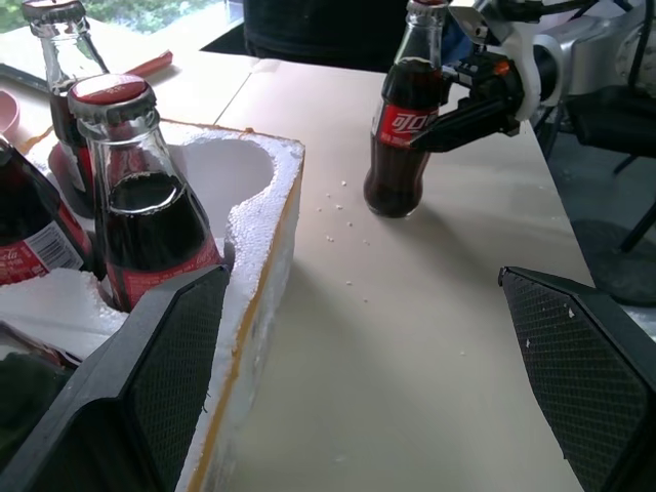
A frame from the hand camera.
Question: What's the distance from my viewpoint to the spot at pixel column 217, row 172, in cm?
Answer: 26.3 cm.

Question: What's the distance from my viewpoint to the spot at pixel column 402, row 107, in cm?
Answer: 30.6 cm.

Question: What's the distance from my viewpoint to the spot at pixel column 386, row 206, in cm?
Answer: 36.5 cm.

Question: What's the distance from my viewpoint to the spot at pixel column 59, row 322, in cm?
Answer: 17.1 cm.

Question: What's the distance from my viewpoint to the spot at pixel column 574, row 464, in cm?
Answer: 7.2 cm.

